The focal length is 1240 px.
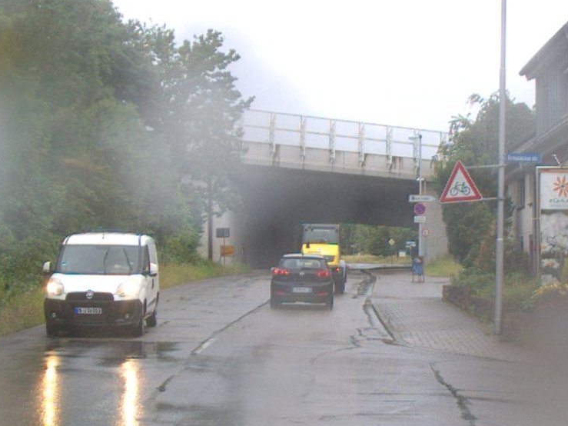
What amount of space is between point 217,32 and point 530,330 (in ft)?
194

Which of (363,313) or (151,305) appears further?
(363,313)

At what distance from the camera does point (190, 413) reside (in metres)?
11.7

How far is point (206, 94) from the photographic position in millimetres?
76665

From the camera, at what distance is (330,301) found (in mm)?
33152

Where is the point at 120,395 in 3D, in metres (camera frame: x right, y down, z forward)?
(-2.86, 3.03, 21.61)

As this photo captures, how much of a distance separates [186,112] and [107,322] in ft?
179

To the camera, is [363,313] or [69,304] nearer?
[69,304]

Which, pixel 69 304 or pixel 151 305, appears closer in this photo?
pixel 69 304

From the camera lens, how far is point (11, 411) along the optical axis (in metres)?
11.3

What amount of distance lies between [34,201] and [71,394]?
10.9 m

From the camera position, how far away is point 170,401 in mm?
12570

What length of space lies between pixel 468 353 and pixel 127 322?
6047 millimetres

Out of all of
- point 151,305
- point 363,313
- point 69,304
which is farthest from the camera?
point 363,313

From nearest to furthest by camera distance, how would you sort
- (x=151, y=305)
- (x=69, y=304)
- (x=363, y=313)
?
1. (x=69, y=304)
2. (x=151, y=305)
3. (x=363, y=313)

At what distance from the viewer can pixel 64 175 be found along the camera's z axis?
4130 cm

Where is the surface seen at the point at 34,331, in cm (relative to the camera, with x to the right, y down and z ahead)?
(-439, 200, 2198)

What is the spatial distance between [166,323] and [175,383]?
11.1 meters

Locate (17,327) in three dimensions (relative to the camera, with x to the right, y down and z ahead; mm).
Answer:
(-4783, 1966, 22334)

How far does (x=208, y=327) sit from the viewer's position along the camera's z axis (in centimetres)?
2396

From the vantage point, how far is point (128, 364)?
71.4 feet

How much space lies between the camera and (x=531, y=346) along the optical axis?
822 inches

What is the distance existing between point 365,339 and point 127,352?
13.8ft
